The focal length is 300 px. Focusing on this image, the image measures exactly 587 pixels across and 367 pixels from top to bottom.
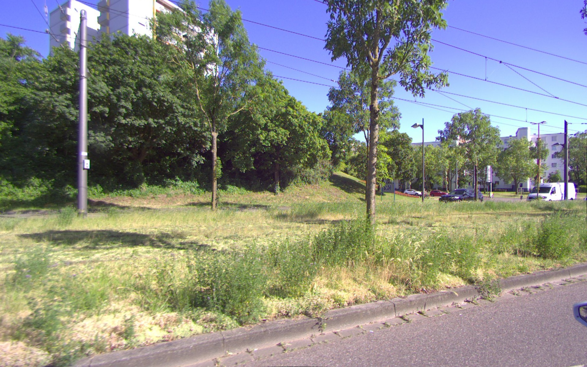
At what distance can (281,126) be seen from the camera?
1232 inches

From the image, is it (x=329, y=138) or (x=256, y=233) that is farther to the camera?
(x=329, y=138)

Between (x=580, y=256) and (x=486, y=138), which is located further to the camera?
(x=486, y=138)

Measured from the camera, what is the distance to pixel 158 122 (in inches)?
852

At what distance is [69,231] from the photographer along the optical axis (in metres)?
8.38

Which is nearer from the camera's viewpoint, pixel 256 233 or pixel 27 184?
pixel 256 233

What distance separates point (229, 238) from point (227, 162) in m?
27.0

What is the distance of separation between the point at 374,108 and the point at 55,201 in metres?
23.8

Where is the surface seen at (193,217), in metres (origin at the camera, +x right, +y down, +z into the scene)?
(-4.01, 1.18, 11.75)

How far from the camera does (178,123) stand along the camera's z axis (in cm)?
2187

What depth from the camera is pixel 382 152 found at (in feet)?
16.0

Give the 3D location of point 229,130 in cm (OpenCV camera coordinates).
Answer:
(-673, -541, 3060)

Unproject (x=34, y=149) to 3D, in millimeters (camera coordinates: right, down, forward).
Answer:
(-17638, -2362, 20318)

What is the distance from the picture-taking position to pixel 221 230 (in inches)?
338

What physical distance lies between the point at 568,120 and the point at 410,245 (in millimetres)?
36656

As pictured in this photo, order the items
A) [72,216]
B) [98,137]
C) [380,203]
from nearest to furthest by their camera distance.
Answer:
1. [72,216]
2. [380,203]
3. [98,137]

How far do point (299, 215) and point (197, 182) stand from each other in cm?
1768

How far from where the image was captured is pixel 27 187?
21.0 meters

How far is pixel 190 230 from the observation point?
323 inches

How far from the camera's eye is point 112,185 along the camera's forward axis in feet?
78.5

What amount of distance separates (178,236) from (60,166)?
23508 millimetres

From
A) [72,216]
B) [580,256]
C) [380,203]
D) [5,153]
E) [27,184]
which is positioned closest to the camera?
[580,256]

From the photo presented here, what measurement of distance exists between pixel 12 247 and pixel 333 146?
133ft
